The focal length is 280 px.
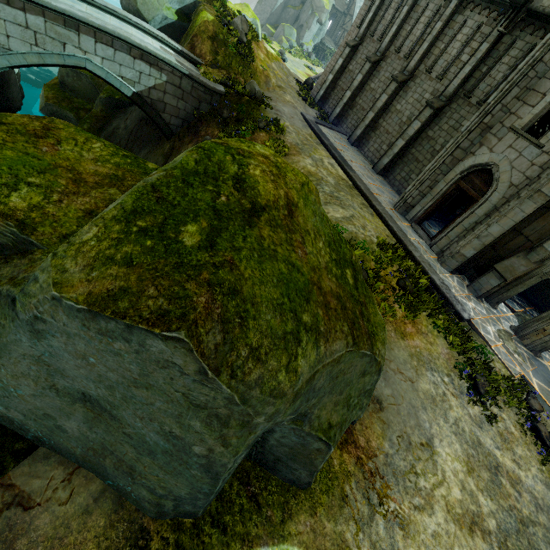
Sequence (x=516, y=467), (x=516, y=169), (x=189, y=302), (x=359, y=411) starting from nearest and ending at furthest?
(x=189, y=302) → (x=359, y=411) → (x=516, y=467) → (x=516, y=169)

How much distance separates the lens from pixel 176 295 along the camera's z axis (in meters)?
2.39

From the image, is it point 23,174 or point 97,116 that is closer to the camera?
point 23,174

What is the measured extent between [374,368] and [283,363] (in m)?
2.44

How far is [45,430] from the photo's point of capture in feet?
11.1

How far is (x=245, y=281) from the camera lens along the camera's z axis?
106 inches

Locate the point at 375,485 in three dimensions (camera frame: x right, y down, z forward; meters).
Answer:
(1.87, 3.89, 5.09)

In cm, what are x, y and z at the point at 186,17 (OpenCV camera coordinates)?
(-538, -1572, 1680)

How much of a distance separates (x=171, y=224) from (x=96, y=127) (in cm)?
2027

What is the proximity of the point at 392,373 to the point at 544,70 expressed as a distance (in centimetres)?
1226

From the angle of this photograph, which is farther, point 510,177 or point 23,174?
point 510,177

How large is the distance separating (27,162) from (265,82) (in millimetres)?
18917

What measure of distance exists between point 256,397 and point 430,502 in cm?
529

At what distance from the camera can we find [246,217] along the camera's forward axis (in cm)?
306

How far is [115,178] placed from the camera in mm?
4387

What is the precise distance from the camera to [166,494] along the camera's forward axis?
3.29 meters

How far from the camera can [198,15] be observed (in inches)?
646

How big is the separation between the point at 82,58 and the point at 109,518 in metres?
15.9

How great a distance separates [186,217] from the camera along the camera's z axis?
287 centimetres

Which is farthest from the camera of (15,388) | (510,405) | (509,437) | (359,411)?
(510,405)

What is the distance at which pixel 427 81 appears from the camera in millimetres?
15789

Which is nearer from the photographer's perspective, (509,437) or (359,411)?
(359,411)

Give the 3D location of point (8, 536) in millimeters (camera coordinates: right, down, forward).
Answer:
(-2884, 2829, 2973)
